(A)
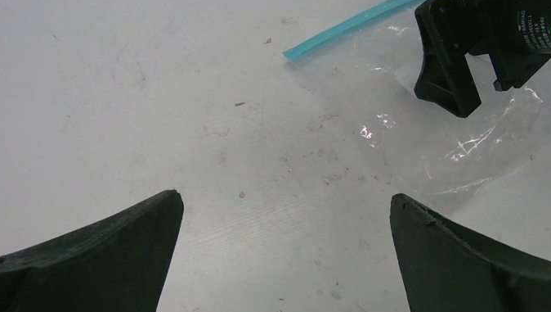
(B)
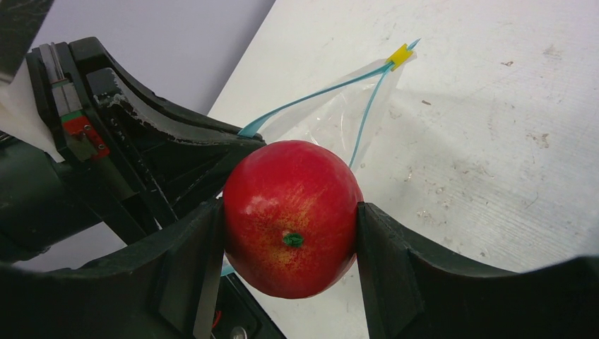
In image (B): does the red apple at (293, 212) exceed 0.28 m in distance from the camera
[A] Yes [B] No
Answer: B
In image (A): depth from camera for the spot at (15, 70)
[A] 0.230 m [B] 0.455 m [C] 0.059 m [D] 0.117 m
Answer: B
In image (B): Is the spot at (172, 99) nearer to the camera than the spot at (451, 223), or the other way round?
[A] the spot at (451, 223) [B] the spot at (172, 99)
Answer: A
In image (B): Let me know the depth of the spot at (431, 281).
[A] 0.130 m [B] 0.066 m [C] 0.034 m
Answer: B
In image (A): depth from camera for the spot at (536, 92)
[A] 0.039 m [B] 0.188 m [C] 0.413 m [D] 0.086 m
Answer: C
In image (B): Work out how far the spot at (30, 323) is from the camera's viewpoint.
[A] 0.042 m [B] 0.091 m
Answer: A
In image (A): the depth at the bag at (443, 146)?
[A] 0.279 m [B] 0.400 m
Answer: B
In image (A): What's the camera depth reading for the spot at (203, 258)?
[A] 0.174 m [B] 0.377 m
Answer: B
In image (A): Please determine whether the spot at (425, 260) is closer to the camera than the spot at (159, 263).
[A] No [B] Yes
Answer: B
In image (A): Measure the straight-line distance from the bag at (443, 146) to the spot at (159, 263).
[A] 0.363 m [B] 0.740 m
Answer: A
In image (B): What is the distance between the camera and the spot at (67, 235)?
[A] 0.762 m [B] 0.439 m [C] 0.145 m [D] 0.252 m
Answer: C
